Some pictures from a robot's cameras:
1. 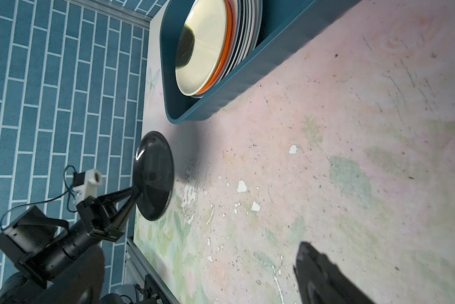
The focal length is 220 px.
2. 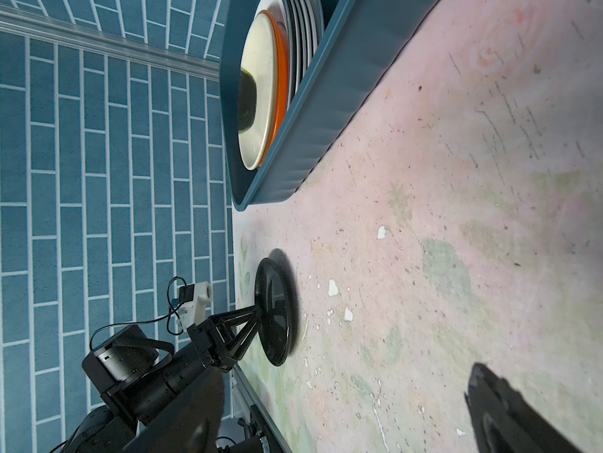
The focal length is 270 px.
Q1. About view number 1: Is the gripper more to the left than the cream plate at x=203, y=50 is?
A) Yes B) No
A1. A

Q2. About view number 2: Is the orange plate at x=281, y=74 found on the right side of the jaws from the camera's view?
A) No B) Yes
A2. A

